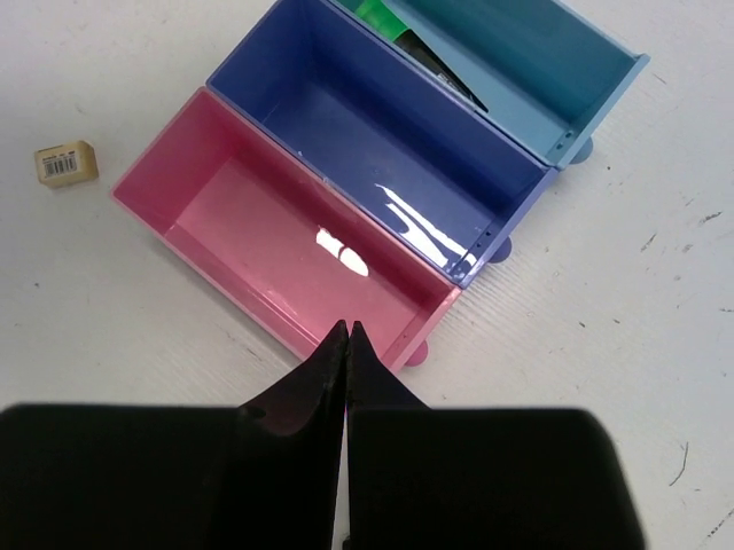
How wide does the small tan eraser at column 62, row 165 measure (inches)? 1.0
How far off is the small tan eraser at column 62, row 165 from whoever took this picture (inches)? 11.2
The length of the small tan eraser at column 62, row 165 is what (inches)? 1.4
